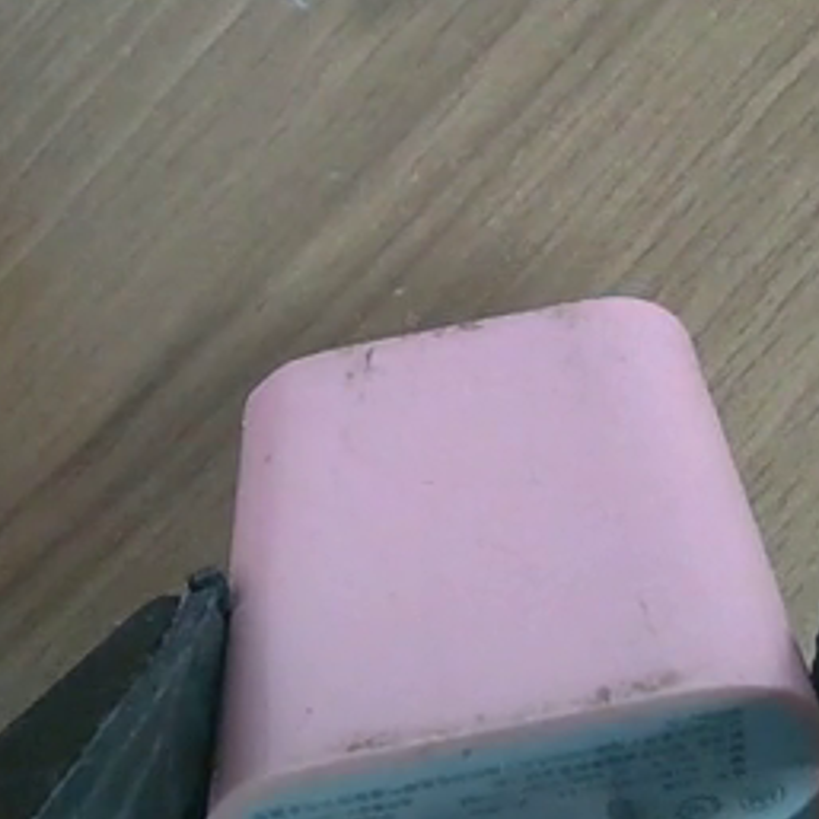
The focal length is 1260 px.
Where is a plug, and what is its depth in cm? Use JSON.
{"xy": [527, 721], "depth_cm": 7.6}
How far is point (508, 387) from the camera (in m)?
0.10
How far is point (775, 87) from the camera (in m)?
0.14
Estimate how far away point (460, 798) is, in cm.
7.9
